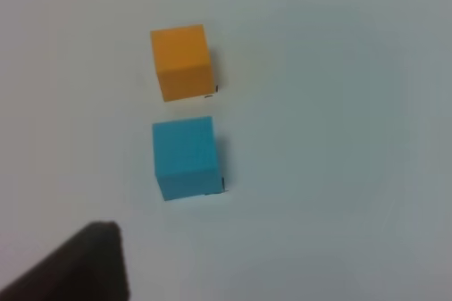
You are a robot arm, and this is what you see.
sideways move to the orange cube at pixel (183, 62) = Left 2.8 inches.
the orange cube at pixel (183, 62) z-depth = 15.8 inches.
